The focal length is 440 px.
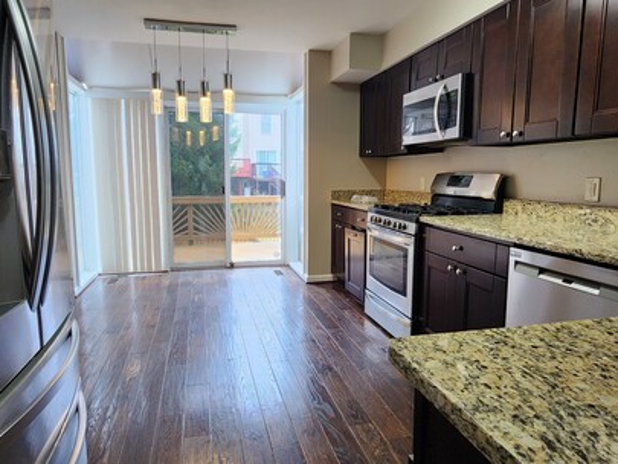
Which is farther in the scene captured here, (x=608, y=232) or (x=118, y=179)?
(x=118, y=179)

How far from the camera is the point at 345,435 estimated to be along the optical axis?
1.96 meters

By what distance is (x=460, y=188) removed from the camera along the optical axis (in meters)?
3.26

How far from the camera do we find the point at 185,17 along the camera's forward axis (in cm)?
322

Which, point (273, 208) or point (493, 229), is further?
point (273, 208)

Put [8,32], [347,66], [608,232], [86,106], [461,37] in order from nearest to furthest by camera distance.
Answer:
[8,32] < [608,232] < [461,37] < [347,66] < [86,106]

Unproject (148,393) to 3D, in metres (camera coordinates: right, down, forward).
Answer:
(-0.86, 0.86, 2.31)

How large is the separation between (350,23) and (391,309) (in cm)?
228

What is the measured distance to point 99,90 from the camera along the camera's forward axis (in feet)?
15.7

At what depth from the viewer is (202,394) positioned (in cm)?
230

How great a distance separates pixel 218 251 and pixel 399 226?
9.92ft

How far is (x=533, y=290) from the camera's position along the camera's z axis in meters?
1.96

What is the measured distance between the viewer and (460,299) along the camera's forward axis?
99.1 inches

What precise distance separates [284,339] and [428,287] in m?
1.04

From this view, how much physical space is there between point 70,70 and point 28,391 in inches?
168

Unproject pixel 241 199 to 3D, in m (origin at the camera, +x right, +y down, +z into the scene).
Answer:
(-0.85, -0.41, 5.44)

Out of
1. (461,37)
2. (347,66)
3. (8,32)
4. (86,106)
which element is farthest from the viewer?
(86,106)

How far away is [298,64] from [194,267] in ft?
8.81

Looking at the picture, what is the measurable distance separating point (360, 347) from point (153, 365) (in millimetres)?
1342

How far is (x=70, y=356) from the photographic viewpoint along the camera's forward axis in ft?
4.11

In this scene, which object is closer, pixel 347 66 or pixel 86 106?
pixel 347 66

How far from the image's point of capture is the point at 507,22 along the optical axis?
2.53m

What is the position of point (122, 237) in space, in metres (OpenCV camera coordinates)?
(-2.22, 0.06, 5.10)
